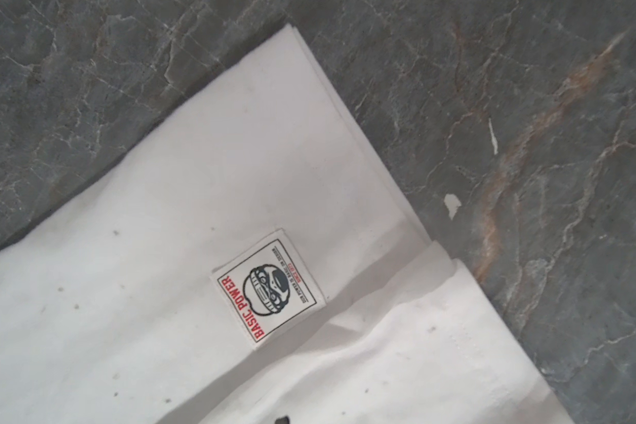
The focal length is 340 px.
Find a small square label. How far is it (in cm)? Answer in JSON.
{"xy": [270, 287], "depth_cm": 16.8}
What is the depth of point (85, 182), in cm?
17.0
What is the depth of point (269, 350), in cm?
17.0
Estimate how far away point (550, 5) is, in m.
0.154
